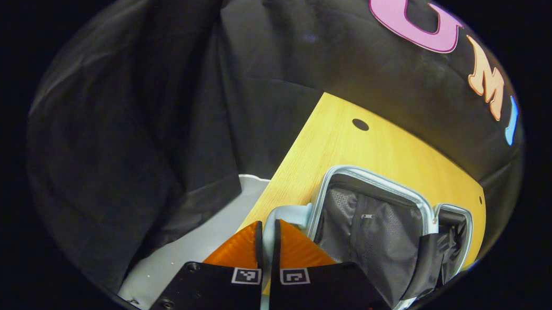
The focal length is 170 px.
- what depth is the yellow wooden table at (357, 146) at
1. 0.356 m
2. 0.719 m
- 1
- How far back from the lens is the small pale-blue hard-shell suitcase at (383, 226)?
1. 0.288 m
2. 0.124 m
3. 0.189 m
- 3
- Tell me how far into the scene the spot at (156, 86) sits, measured from the camera.
1. 0.454 m
2. 0.222 m
3. 0.317 m
- 3
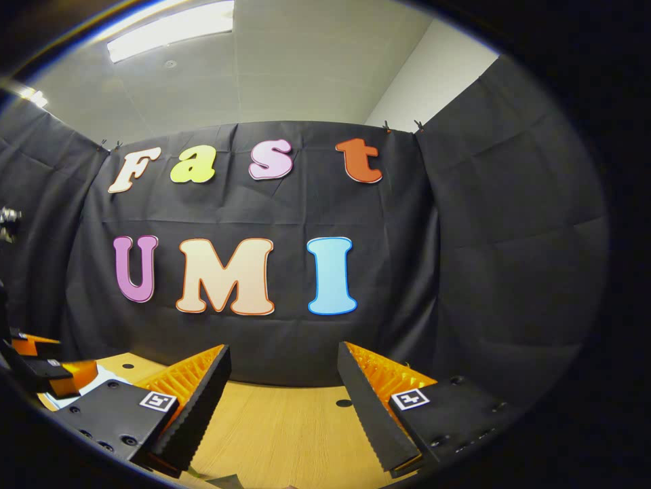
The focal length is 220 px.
- what depth is the spot at (428, 343) at
1. 0.240 m
2. 0.435 m
3. 0.789 m
- 3
- How far back from the lens is the spot at (270, 204)?
1. 0.841 m
2. 0.484 m
3. 0.279 m
- 1
- Tell me how far into the scene the spot at (251, 101) sits, measured from the camera.
1. 0.618 m
2. 1.848 m
3. 1.069 m
- 2
